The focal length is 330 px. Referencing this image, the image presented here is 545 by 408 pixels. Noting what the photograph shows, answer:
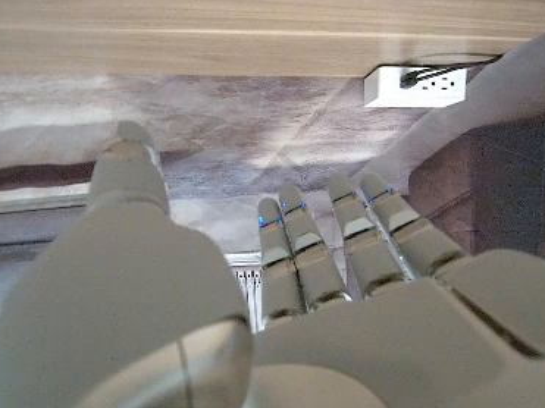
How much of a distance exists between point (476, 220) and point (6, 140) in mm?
820

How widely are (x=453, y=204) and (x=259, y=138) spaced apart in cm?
37.0

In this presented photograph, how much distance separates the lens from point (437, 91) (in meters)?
0.515

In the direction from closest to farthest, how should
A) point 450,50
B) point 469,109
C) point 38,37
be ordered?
1. point 38,37
2. point 450,50
3. point 469,109

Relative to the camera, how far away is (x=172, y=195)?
21.03 inches

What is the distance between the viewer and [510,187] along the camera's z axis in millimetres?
582

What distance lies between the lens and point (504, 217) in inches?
23.11

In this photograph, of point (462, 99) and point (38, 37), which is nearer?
point (38, 37)

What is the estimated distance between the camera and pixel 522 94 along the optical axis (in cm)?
56.1

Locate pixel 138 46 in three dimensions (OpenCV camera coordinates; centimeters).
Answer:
(-17.3, -18.6, 43.3)

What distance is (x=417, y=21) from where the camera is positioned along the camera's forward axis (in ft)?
1.194

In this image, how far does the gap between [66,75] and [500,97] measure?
2.377ft

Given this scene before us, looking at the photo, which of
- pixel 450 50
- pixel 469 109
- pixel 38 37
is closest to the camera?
pixel 38 37

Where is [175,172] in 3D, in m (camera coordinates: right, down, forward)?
(-0.158, -0.046, 0.537)

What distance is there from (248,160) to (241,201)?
0.064m

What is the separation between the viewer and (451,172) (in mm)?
596

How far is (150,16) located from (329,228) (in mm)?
368

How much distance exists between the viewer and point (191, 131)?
54.6 cm

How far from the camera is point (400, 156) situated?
0.582m

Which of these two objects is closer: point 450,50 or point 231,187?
point 450,50

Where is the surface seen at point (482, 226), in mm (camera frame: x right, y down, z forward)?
(385, 40, 596)

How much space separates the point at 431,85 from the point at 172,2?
38.3 centimetres

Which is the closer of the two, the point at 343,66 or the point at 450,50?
the point at 450,50
